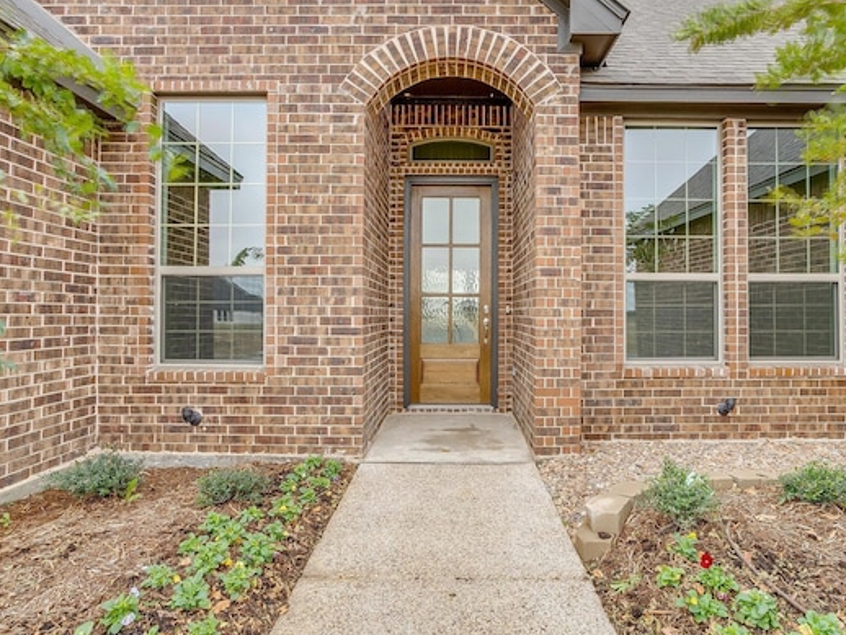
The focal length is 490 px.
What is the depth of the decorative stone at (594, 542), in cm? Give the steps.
Endpoints: (573, 533), (608, 551)
Real size ≈ 20.7 cm
Apparent size = sqrt((608 - 573)^2 + (551 - 533)^2) = 39 px
Depth = focal length * real size / apparent size = 490 * 20.7 / 39 = 260.1 cm
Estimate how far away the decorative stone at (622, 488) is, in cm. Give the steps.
Endpoints: (607, 488), (642, 491)
Real size ≈ 21.4 cm
Apparent size = sqrt((642 - 607)^2 + (491 - 488)^2) = 35 px
Depth = focal length * real size / apparent size = 490 * 21.4 / 35 = 299.6 cm
